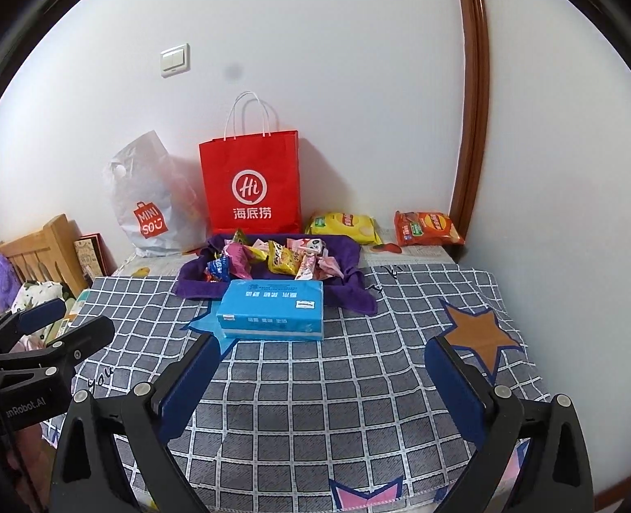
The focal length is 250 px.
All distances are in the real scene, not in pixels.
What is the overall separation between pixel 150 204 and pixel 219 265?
26.7 cm

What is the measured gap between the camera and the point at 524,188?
1.314 ft

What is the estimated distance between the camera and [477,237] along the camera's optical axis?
0.613m

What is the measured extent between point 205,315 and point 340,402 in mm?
275

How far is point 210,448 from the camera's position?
0.212 meters

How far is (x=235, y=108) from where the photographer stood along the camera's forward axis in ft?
1.756

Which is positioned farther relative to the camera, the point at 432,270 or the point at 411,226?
the point at 411,226

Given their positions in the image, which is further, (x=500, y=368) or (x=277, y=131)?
(x=277, y=131)

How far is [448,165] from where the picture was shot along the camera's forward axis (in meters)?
0.620

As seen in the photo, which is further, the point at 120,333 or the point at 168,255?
the point at 168,255

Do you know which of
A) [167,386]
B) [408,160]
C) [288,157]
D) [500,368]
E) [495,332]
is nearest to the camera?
[167,386]

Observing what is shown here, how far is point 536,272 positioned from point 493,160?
0.306 m

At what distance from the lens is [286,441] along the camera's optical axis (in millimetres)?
230

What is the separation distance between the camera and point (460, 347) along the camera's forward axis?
1.080 feet

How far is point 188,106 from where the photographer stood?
51.7 centimetres

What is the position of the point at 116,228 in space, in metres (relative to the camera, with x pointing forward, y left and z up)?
(0.699, 0.723, 0.109)

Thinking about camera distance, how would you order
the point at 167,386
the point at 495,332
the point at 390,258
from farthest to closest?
1. the point at 390,258
2. the point at 495,332
3. the point at 167,386

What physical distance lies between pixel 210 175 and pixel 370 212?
0.441 metres

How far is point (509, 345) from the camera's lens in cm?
31.1

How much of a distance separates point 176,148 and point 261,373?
616mm

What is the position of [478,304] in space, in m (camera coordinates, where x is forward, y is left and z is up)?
(0.420, -0.325, -0.093)

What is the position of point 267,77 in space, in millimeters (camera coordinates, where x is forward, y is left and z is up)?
(497, 120, 439)

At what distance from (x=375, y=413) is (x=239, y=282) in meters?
0.282
